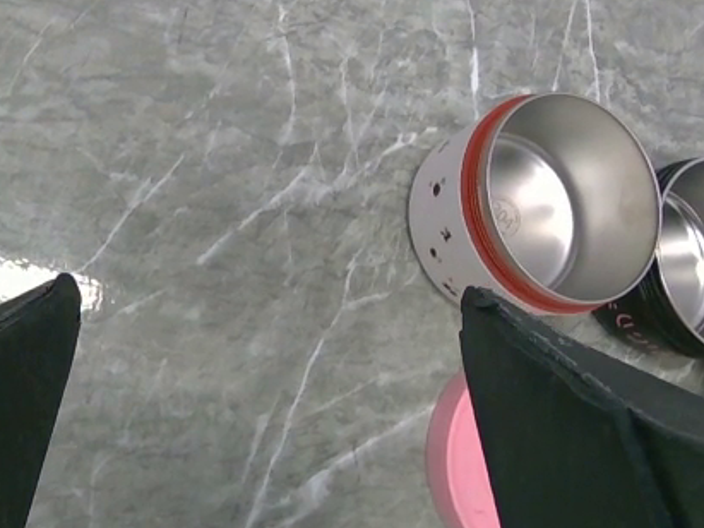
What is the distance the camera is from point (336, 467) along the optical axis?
35.9cm

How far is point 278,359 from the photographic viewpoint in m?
0.354

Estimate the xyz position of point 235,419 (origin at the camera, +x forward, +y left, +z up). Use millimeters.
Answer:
(341, 59, -78)

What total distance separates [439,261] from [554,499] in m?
0.270

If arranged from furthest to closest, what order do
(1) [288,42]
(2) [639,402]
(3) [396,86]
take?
(3) [396,86] > (1) [288,42] > (2) [639,402]

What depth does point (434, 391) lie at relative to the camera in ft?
1.273

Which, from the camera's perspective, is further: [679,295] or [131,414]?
[679,295]

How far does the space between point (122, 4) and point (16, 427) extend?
0.289 meters

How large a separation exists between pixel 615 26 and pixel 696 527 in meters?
0.486

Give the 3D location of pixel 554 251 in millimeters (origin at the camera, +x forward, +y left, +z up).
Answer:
(407, -118, 8)

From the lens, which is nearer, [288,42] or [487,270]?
[487,270]

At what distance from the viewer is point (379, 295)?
382 millimetres

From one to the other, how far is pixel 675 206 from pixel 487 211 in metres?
0.194

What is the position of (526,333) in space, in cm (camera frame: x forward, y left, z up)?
(11.6, -2.9, -1.1)

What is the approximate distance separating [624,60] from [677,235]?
0.423ft

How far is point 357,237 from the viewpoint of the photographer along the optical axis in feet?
1.249

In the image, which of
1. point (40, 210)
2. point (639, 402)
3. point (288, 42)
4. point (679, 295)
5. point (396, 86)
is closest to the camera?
point (639, 402)

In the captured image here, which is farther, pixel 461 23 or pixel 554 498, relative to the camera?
pixel 461 23

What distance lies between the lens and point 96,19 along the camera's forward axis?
335 millimetres

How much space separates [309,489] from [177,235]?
0.147 metres

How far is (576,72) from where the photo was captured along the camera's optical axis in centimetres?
46.3

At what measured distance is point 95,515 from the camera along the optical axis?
1.014ft

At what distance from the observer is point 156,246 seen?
33.5cm
